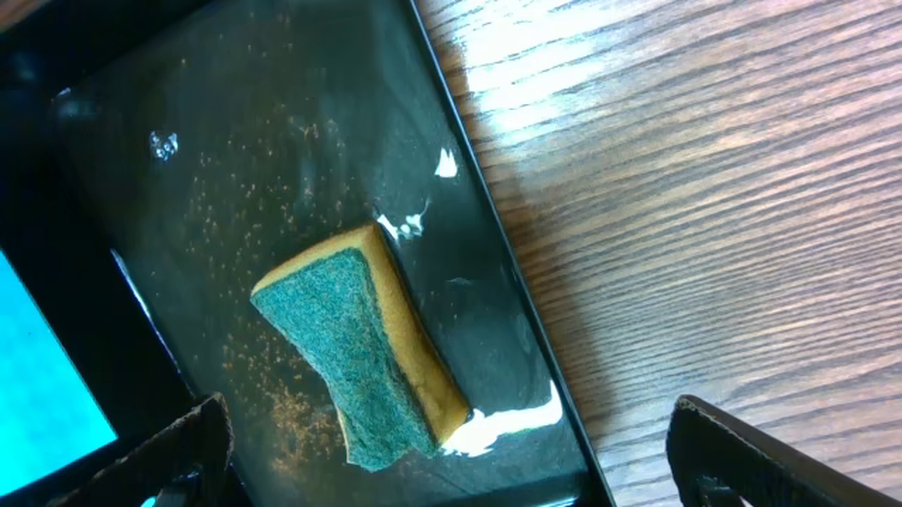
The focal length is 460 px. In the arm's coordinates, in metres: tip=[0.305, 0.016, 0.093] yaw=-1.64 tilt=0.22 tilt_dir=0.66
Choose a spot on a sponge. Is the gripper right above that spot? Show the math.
Sponge: pixel (330, 297)
Spot straight below the gripper: (482, 273)
Gap right in the picture ~ -0.054 m
Gap up in the picture ~ -0.004 m
Picture right, in the arm's axes = (cos(yaw), sin(yaw)) = (cos(-1.64), sin(-1.64)) = (-0.069, -0.998)
Picture up, in the arm's axes = (-sin(yaw), cos(yaw)) = (0.998, -0.069)
Move = gap right * picture right + gap up * picture up = -0.054 * (-0.069, -0.998) + (-0.004) * (0.998, -0.069) = (0.000, 0.054) m
New position = tip + move = (0.305, 0.016) + (0.000, 0.054) = (0.305, 0.070) m
Distance to move = sqrt(0.000**2 + 0.054**2) = 0.054 m
Lined up (within 0.02 m)? 0.054 >= 0.02, so no
